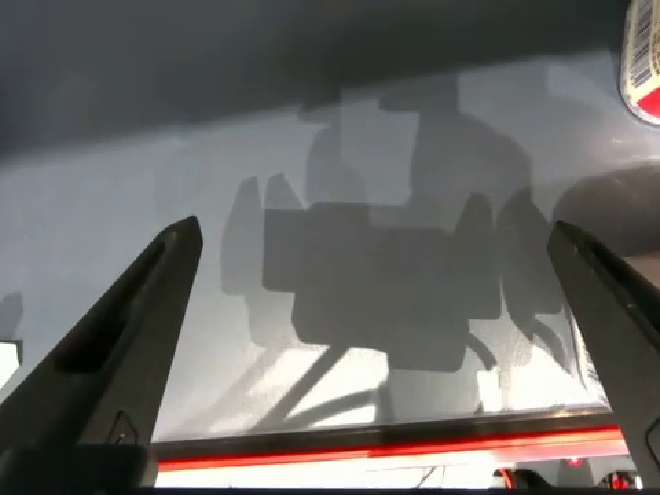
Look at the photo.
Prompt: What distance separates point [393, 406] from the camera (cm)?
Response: Approx. 17.7 cm

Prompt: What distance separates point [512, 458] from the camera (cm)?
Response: Approx. 16.8 cm

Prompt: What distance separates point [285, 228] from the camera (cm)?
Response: Approx. 19.1 cm

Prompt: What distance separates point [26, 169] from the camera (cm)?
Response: Approx. 21.5 cm

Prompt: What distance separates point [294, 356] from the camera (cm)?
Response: Approx. 18.6 cm

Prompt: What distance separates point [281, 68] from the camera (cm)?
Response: Approx. 19.7 cm

